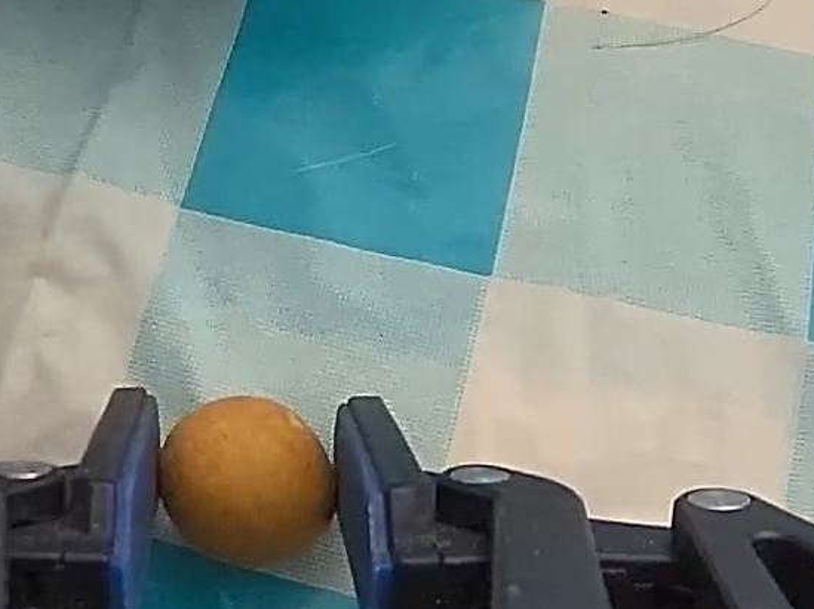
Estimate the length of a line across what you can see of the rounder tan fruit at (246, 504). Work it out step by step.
Actual span ≈ 2.3 cm
Edges: (246, 394), (246, 568)
Apparent span = 568 − 394 = 174 px
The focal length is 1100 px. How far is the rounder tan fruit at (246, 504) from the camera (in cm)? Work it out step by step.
Depth = focal length × actual span / apparent span = 1100 × 2.3 / 174 = 14.5 cm
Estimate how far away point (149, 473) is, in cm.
12.5
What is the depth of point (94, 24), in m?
0.214
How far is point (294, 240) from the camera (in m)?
0.190
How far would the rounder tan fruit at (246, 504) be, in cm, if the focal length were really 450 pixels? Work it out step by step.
Depth = focal length × actual span / apparent span = 450 × 2.3 / 174 = 5.9 cm
